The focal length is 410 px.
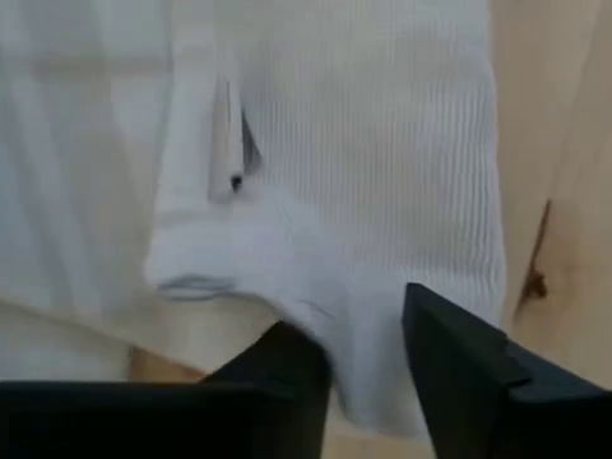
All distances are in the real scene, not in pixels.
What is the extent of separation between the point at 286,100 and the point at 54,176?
8.6 centimetres

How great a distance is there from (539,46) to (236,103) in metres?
0.094

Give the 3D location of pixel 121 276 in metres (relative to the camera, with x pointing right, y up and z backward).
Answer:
(-0.062, -0.016, -0.141)

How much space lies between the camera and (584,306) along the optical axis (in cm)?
12.5

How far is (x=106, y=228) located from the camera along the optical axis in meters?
0.143

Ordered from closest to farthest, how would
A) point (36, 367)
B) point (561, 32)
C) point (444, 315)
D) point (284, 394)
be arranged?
1. point (284, 394)
2. point (444, 315)
3. point (561, 32)
4. point (36, 367)

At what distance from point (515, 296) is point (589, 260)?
25 mm

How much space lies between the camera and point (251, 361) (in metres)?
0.065

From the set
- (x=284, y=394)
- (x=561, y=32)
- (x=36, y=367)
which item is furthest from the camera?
(x=36, y=367)

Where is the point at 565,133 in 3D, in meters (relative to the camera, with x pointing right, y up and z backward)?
(0.079, 0.029, -0.123)

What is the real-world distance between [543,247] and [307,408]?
9.9 centimetres

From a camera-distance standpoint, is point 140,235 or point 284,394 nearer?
point 284,394

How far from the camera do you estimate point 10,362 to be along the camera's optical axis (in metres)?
0.155

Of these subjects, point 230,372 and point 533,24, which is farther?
point 533,24

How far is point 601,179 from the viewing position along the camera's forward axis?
122 millimetres

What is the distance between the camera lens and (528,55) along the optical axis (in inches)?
4.84

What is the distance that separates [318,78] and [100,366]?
0.127 m

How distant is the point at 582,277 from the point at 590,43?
70 mm

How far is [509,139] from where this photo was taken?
0.126 m

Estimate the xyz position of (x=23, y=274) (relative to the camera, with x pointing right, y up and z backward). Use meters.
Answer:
(-0.098, -0.016, -0.144)

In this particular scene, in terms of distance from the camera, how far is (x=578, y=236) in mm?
124

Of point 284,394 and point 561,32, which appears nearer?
point 284,394

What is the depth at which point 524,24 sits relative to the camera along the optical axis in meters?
0.123
